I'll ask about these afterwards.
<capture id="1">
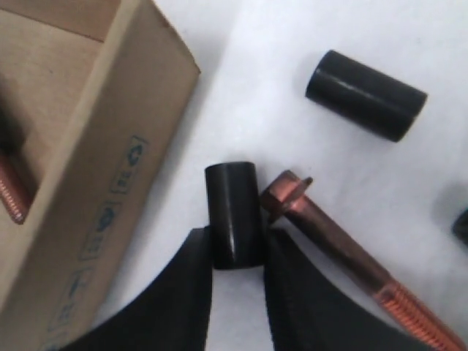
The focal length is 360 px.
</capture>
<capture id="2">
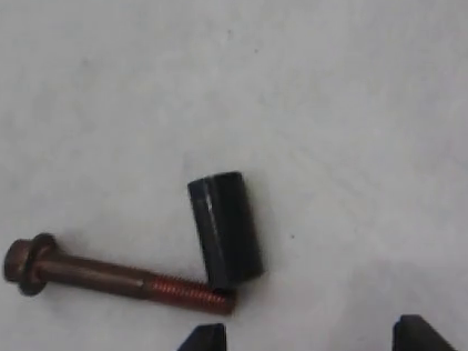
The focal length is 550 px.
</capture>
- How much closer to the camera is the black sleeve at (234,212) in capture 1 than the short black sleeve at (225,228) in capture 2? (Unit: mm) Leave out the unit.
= 55
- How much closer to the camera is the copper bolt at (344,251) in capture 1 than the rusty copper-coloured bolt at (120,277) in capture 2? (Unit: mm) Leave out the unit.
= 69
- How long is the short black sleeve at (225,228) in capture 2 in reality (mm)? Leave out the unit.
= 34
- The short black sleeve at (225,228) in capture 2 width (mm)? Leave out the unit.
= 17
